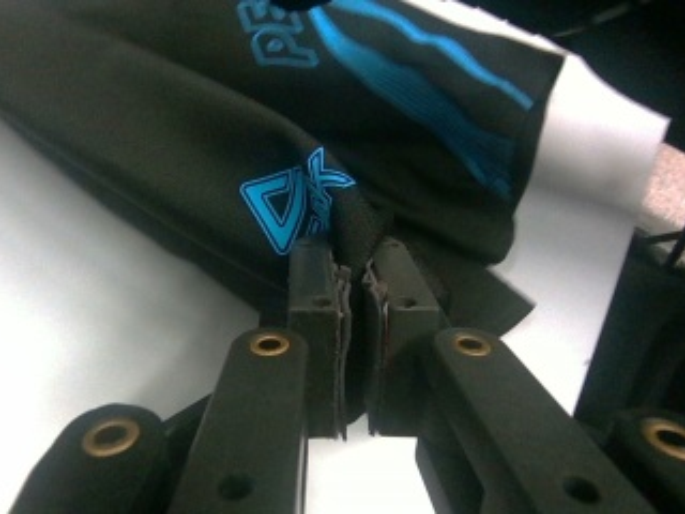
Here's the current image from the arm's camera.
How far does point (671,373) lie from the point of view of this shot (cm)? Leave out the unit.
24.6
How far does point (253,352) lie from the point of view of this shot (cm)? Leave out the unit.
7.1
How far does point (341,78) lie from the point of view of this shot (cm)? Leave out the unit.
28.7
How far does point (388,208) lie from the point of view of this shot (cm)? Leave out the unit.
22.3
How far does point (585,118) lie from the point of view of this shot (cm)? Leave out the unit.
33.5
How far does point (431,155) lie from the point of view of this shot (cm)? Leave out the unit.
25.0
